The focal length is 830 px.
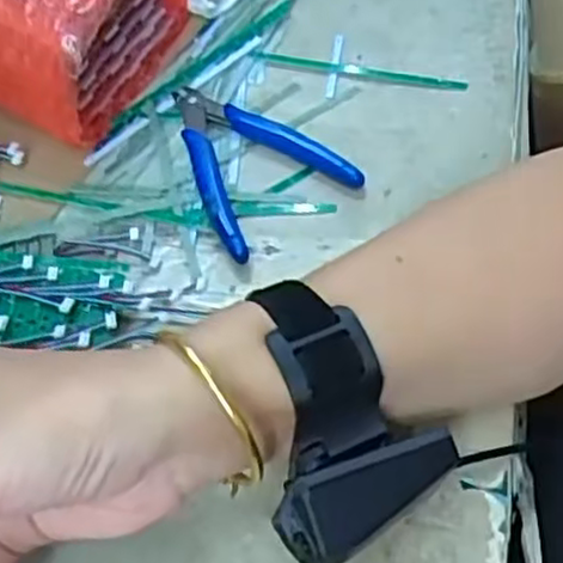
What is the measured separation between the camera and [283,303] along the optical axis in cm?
31.0

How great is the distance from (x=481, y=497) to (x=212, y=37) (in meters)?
0.306

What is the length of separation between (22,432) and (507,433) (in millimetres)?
203

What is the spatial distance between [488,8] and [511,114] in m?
0.084

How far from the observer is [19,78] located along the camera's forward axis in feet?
1.401

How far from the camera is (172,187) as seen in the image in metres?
0.438

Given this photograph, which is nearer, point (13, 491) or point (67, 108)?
point (13, 491)

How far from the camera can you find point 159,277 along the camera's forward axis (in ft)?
1.351

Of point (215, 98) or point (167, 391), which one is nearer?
point (167, 391)

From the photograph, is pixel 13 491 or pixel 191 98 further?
pixel 191 98

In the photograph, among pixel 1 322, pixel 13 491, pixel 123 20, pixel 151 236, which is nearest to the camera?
pixel 13 491

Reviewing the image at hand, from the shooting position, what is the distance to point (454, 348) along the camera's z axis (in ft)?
1.029

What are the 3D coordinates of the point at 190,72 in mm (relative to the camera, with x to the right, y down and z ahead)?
(-52, -121, 479)

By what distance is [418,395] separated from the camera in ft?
1.054

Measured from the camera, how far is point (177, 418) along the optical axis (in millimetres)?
278

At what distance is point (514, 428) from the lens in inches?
14.26

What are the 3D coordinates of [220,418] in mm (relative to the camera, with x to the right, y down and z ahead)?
(-20, 46, 282)

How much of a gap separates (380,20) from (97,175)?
19.2 centimetres

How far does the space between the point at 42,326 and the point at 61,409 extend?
0.127 m

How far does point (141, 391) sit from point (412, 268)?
0.367 ft

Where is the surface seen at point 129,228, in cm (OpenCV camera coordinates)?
(-7.7, -2.7, 42.6)

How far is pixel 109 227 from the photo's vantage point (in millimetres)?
430

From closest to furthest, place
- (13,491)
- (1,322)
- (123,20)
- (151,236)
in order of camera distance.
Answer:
(13,491), (1,322), (151,236), (123,20)
